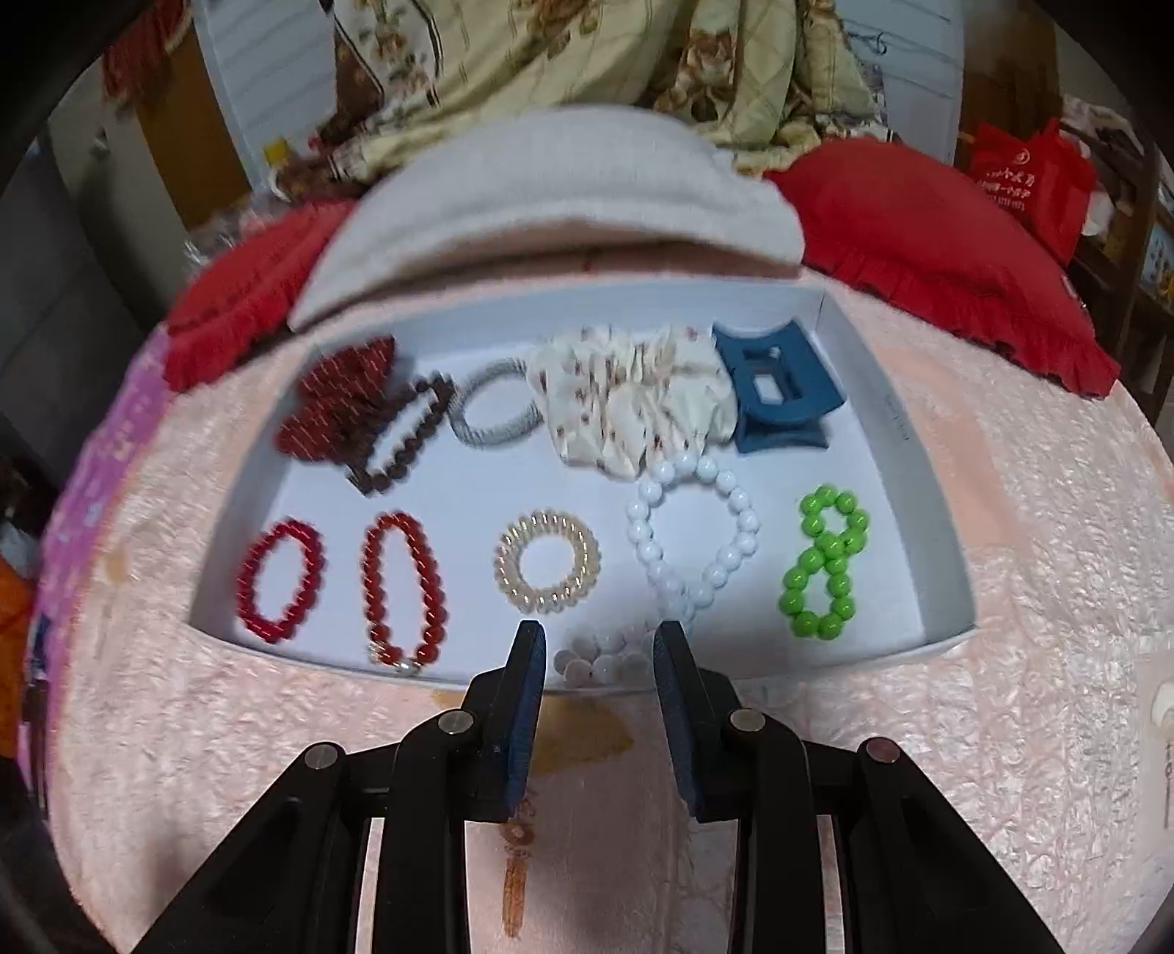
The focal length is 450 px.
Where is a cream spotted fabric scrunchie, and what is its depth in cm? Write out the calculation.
Pixel: (621, 402)
Endpoints: (547, 427), (719, 359)
Size in the image = sqrt((719 - 547)**2 + (427 - 359)**2) = 185 px
Actual size ~ 7.9 cm
Distance = focal length * actual size / size in the image = 450 * 7.9 / 185 = 19.2 cm
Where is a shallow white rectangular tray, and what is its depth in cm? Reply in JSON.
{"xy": [915, 597], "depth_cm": 14.9}
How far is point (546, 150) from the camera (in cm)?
25.1
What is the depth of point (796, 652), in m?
0.147
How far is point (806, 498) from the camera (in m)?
0.175
